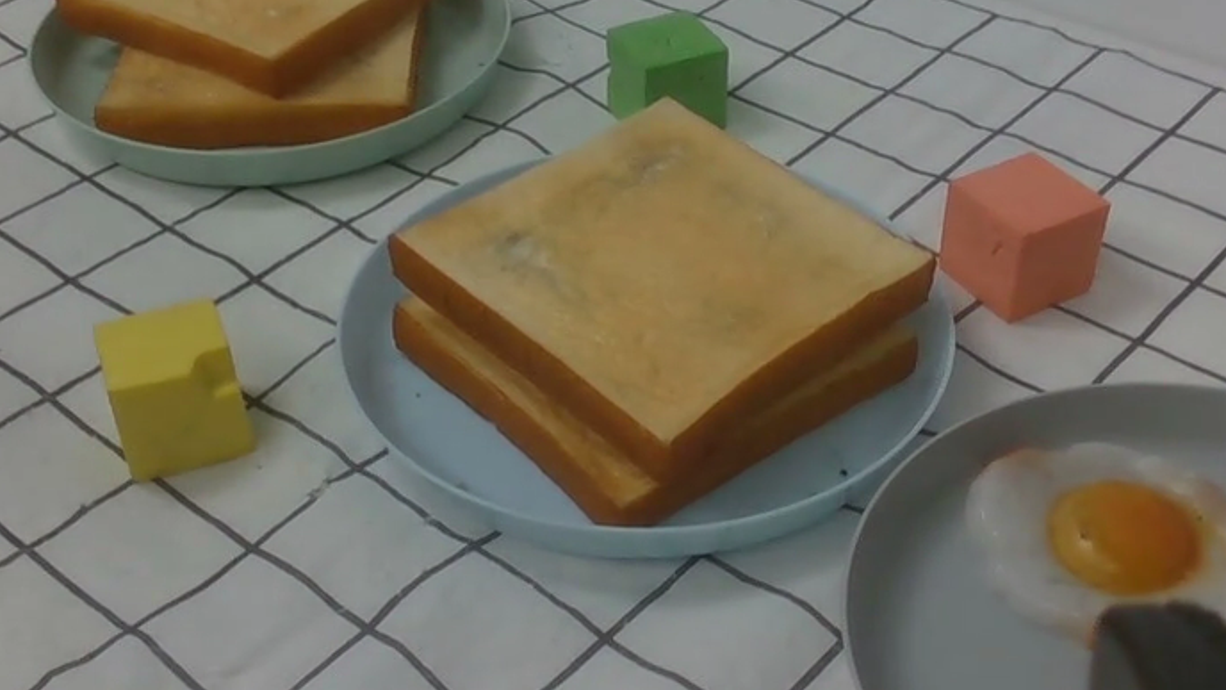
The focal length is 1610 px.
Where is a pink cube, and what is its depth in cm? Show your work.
Pixel: (1021, 239)
Endpoints: (1003, 318), (1038, 158)
Size in the image = √((1038 - 1003)² + (318 - 158)²) = 164 px
Physical size ≈ 5.4 cm
Distance = focal length · physical size / size in the image = 1610 · 5.4 / 164 = 53.0 cm
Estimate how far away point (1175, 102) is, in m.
0.621
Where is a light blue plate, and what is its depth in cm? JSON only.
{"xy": [824, 471], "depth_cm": 46.5}
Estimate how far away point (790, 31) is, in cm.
67.2
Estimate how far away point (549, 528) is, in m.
0.429
